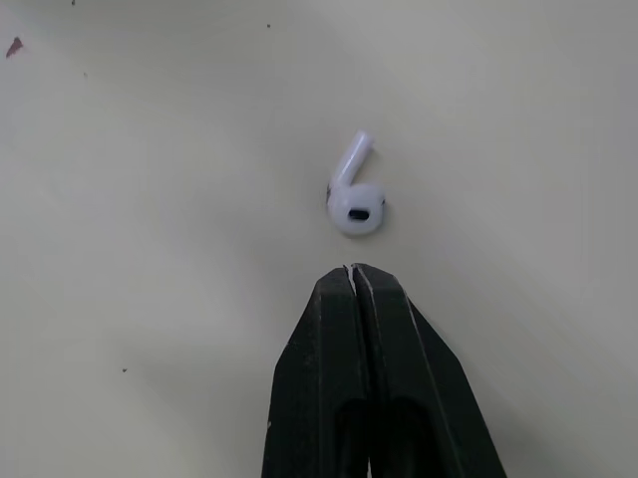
<question>Is the surface at 404,210 more than 6.6 centimetres from where the picture was taken?</question>
<answer>Yep</answer>
<question>Is the surface at 479,414 more than 11 centimetres from where the picture was taken?</question>
<answer>Nope</answer>
<question>Is the surface at 362,172 more than 20 centimetres from where the picture was taken?</question>
<answer>Nope</answer>
<question>Is the surface at 367,219 more than 20 centimetres from where the picture was taken?</question>
<answer>Nope</answer>
<question>Is the surface at 128,365 more than 4 centimetres from where the picture was taken?</question>
<answer>Yep</answer>
<question>Is the surface at 401,300 more than 4 centimetres from where the picture was taken?</question>
<answer>Yep</answer>
<question>Could you estimate how far the surface at 323,194 is from the camera? A rough figure will do. Don't use digits.</question>
<answer>Eleven centimetres</answer>
<question>Kindly provide the distance between the surface at 323,194 and the surface at 479,414. A rough figure will do. Don't use digits.</question>
<answer>Seven centimetres</answer>
